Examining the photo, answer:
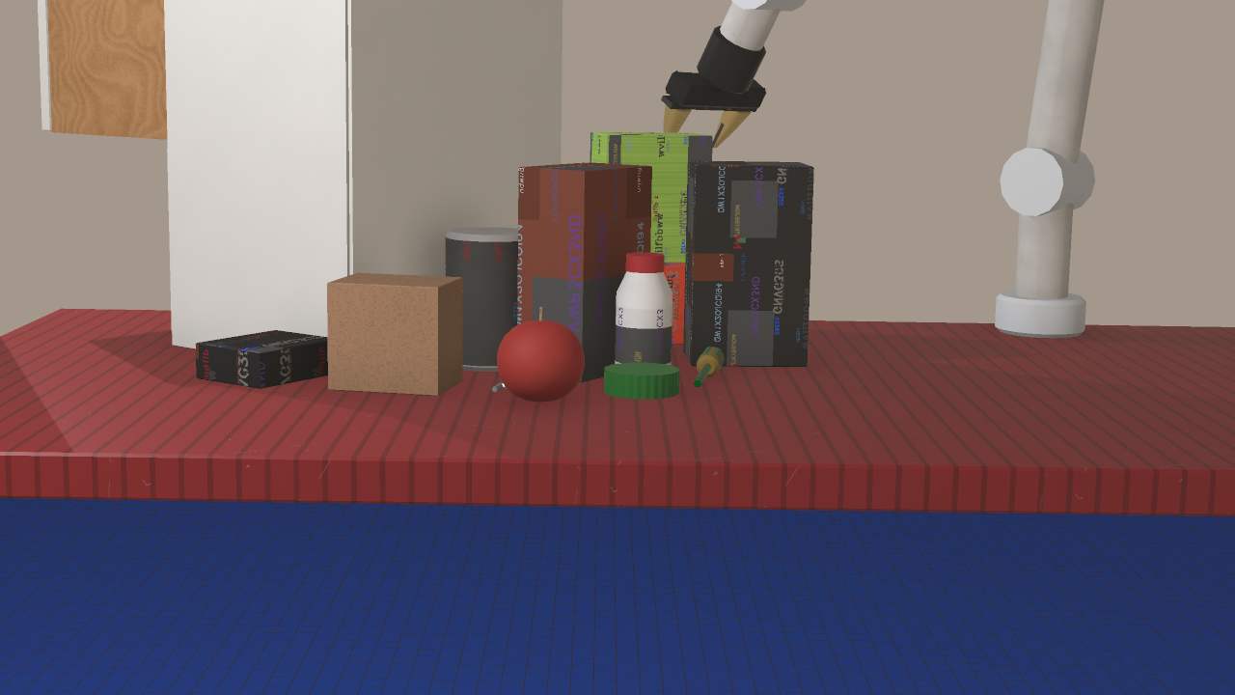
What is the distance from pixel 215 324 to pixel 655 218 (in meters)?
0.41

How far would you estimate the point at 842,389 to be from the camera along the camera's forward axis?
53.56 inches

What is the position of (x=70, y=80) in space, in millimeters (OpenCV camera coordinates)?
(-490, -239, 1574)

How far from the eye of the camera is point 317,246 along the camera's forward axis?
54.67 inches

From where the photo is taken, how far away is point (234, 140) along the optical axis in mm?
1434

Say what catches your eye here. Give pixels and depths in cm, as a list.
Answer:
- bottle (644,312): 135.8 cm
- cap (642,380): 130.5 cm

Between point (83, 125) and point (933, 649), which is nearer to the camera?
point (83, 125)

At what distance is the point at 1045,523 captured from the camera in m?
4.22

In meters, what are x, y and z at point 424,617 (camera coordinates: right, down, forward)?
(-0.378, 0.528, 3.438)

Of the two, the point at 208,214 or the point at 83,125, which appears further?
the point at 83,125

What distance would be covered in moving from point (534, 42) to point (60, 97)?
0.44m

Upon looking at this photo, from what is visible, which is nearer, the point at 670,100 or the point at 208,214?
the point at 208,214

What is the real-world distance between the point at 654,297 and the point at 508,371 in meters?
0.15

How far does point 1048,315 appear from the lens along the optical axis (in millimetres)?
1629

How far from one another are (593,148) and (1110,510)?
2.245ft

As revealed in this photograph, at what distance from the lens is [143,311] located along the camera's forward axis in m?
1.71

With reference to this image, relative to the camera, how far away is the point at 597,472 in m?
1.10

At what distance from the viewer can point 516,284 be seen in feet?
4.60
